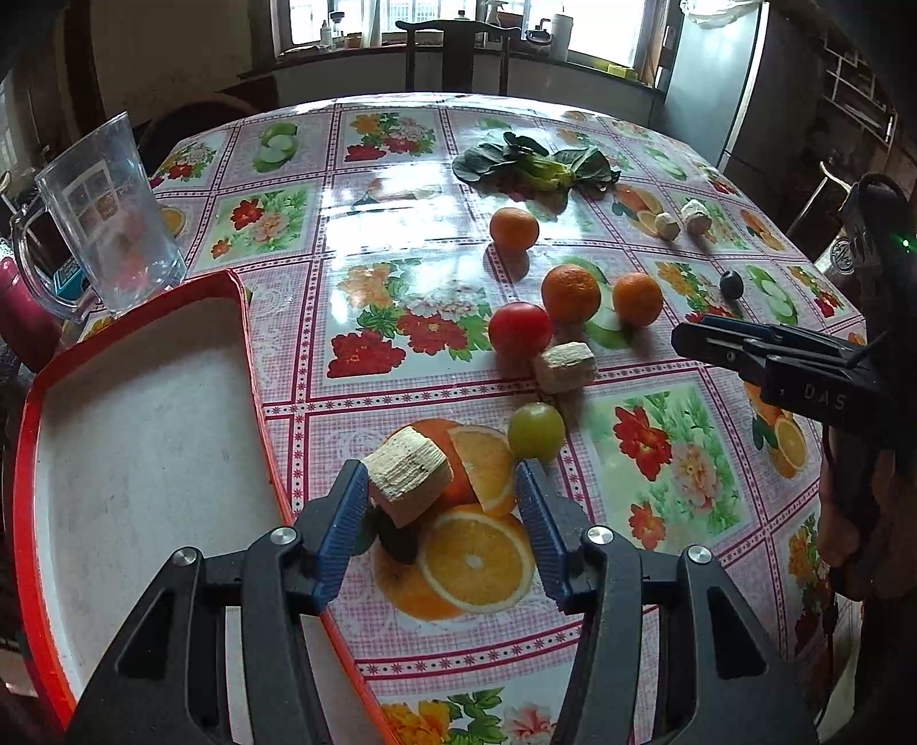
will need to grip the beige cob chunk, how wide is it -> The beige cob chunk: about 3.3 centimeters.
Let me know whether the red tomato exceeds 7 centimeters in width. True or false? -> false
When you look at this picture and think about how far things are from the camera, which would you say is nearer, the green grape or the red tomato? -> That's the green grape.
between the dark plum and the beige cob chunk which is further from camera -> That's the dark plum.
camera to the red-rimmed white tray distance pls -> Approximately 14.6 centimeters.
